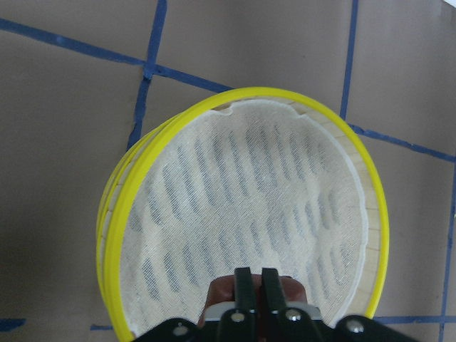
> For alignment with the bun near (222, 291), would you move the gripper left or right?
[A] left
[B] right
[A] left
